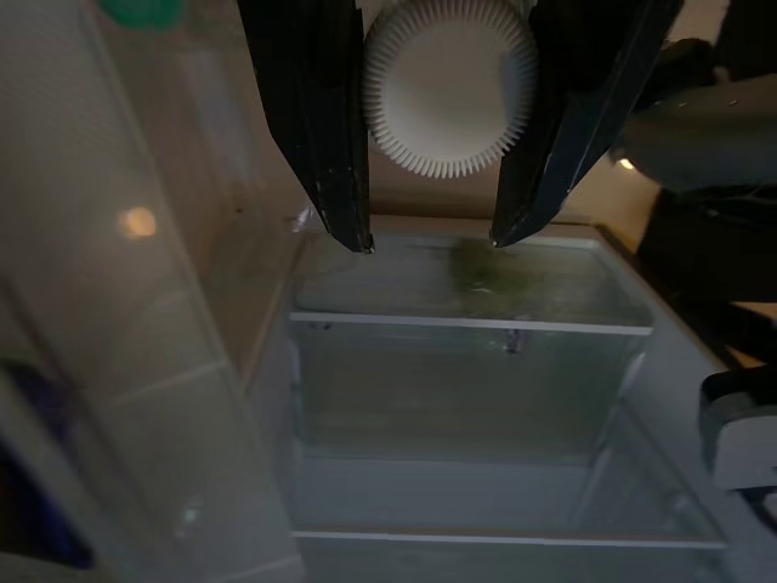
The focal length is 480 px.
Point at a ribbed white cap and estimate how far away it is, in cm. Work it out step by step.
Location: (449, 88)
Edge pixels: (364, 89), (533, 89)
Apparent span = 533 - 364 = 169 px
Real span: about 2.7 cm
Depth = focal length * real span / apparent span = 480 * 2.7 / 169 = 7.7 cm
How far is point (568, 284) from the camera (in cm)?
63.5
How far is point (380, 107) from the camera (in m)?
0.077
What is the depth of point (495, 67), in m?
0.073
